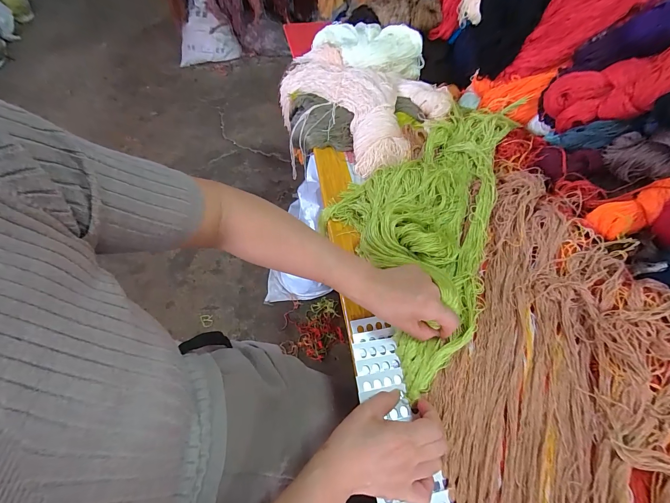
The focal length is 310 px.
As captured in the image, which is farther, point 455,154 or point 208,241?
point 455,154

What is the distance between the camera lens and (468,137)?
606 mm

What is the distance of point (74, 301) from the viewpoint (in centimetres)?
20.2

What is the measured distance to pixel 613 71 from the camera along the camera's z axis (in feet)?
1.492

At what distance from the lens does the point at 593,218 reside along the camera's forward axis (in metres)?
0.420

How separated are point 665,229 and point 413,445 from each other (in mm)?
394

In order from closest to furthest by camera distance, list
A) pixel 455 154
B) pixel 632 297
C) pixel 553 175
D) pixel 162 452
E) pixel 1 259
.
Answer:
pixel 1 259 → pixel 162 452 → pixel 632 297 → pixel 553 175 → pixel 455 154

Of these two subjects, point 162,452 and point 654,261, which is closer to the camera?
point 162,452

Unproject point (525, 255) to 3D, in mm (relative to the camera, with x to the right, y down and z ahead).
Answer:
(276, 6, 451)

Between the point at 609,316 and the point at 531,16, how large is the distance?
1.841 feet

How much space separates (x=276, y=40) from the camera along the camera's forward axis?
6.905 ft

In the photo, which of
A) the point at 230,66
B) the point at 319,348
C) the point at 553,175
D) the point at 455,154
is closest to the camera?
the point at 553,175

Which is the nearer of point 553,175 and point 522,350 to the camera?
point 522,350

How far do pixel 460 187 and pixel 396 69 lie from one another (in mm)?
394

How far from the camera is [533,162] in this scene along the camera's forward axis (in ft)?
1.700

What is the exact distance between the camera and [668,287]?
1.179 feet

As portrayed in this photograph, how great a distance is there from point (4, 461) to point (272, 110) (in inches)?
72.24

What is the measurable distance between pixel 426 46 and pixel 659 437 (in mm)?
851

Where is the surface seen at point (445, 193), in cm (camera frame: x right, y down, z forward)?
(18.5, -9.7, 51.9)

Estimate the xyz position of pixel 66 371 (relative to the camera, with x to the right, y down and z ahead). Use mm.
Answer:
(-162, 72, 187)

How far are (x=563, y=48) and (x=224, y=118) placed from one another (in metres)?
1.658

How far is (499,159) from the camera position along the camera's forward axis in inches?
22.37

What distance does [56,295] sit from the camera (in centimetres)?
19.3
